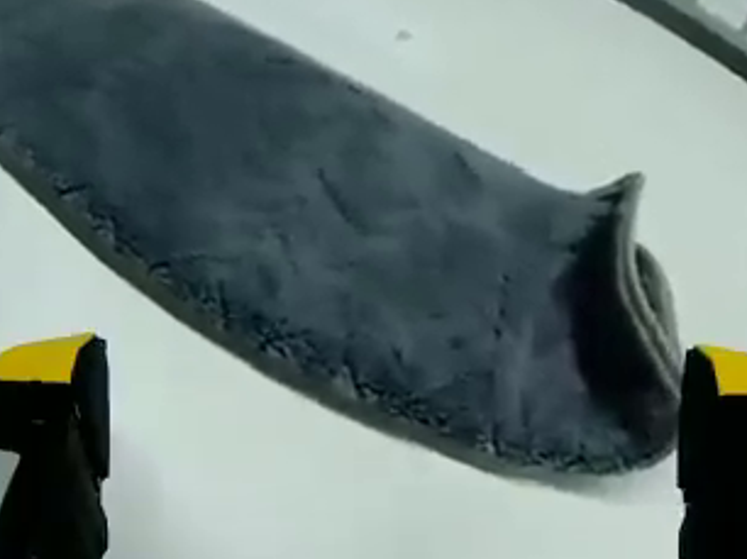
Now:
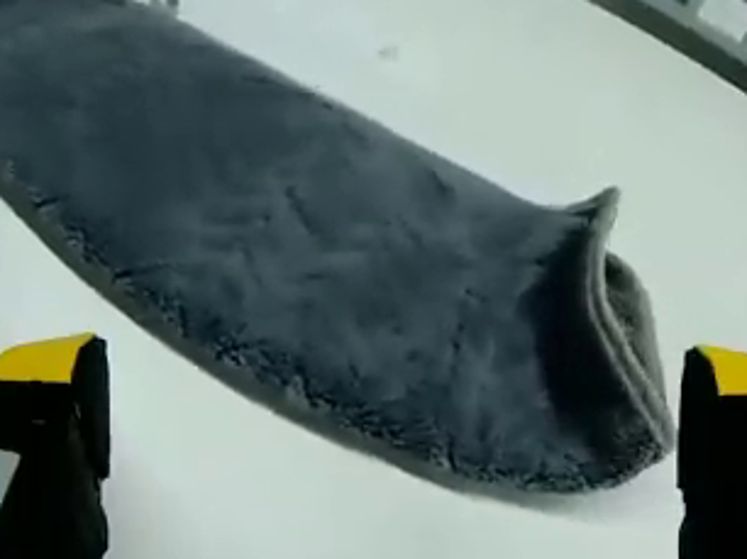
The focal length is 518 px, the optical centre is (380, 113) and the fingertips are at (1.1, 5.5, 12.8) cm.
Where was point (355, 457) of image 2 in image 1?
[398, 447]
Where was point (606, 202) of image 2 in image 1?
[631, 187]
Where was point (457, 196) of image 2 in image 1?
[484, 181]
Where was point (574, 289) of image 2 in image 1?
[608, 273]
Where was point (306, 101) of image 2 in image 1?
[329, 83]
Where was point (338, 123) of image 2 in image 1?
[366, 107]
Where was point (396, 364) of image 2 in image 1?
[441, 352]
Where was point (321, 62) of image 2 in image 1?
[334, 45]
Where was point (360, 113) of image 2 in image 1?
[387, 97]
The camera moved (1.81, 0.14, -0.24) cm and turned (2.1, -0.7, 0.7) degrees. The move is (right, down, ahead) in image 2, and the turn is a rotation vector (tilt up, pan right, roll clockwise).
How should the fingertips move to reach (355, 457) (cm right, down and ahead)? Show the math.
Match in image 1: (398, 447)
Lens distortion: too large to triangulate
Depth ≈ 14.6 cm
Right of the camera ≈ -0.8 cm
Down from the camera ≈ 11.6 cm
Offset = (right, down, depth) - fingertips = (-0.8, 11.6, 14.6) - (1.1, 5.5, 12.8) = (-1.9, 6.1, 1.8) cm
Between the fingers? no
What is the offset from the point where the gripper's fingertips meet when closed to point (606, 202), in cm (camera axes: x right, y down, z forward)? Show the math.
Match in image 1: (631, 187)
Lens distortion: too large to triangulate
Depth ≈ 24.2 cm
Right of the camera ≈ 11.5 cm
Down from the camera ≈ 4.5 cm
Offset = (right, down, depth) - fingertips = (11.5, 4.5, 24.2) - (1.1, 5.5, 12.8) = (10.4, -1.0, 11.4) cm
Between the fingers? no
